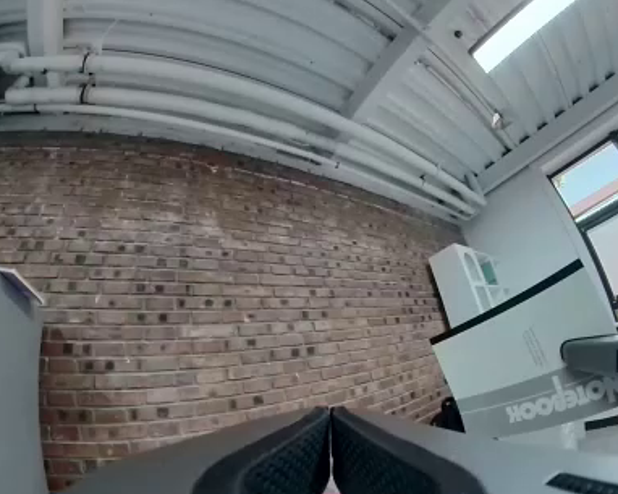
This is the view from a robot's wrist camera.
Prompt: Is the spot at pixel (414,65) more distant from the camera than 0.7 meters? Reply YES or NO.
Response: YES

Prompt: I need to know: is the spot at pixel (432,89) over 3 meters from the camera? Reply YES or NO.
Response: NO

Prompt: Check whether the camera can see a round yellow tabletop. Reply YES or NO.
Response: NO

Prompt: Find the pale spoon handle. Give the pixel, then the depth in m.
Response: no pale spoon handle in this image

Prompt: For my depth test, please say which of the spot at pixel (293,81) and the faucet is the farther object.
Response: no faucet in view

